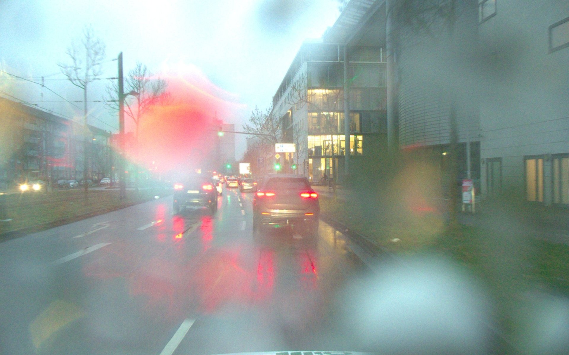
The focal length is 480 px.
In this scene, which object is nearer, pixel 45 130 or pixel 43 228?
pixel 43 228

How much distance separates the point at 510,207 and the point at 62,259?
18796 mm

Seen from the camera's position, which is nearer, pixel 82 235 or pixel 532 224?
pixel 82 235

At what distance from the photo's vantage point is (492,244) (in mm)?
9250

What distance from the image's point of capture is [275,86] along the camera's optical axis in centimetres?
4596

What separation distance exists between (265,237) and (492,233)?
543 cm

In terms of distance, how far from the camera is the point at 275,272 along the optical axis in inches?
477

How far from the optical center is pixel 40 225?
14097 millimetres

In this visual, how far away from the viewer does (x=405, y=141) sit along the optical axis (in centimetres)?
4323

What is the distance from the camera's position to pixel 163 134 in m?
48.2

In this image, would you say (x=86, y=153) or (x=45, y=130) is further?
(x=45, y=130)

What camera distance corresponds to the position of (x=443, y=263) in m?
7.65

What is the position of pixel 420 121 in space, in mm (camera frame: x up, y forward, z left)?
(4244, 40146, -10984)

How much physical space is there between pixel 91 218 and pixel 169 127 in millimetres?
31203

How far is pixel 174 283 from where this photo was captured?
7.06m

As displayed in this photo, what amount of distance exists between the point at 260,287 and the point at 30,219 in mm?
8007

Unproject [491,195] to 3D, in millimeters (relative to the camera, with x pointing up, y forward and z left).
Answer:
(-1032, 25343, -10697)

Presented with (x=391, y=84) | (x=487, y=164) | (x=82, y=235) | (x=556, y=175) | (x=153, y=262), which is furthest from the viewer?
(x=391, y=84)

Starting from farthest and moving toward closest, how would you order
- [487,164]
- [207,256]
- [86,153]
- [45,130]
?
[45,130], [487,164], [86,153], [207,256]

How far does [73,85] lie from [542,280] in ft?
72.1

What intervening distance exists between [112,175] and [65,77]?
181ft

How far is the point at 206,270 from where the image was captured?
808cm

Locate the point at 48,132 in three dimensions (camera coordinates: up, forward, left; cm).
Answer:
(397, 4710, 2372)
